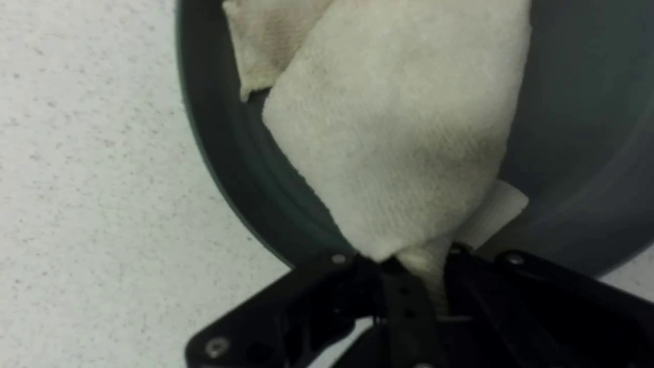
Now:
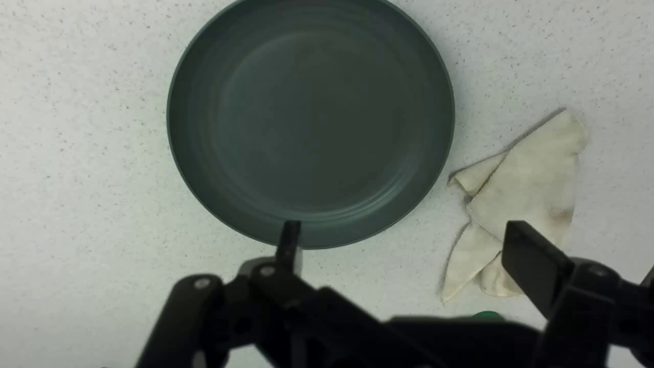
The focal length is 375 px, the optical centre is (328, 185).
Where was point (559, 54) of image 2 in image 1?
out of view
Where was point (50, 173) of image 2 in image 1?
out of view
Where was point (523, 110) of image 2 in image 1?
out of view
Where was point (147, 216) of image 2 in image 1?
[107, 290]
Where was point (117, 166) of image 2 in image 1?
[30, 201]
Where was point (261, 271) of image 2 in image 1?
on the gripper
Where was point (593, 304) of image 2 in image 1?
on the gripper
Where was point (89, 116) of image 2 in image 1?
out of view
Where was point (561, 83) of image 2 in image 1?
out of view
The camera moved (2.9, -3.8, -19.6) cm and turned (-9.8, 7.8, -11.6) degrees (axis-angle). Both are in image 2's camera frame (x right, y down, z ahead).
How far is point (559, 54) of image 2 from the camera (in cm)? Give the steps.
In image 1: out of view, so can't triangulate
Depth by eye ≈ 34.0 cm
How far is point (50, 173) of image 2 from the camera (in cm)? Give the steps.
In image 1: out of view, so can't triangulate
Depth by eye ≈ 36.4 cm
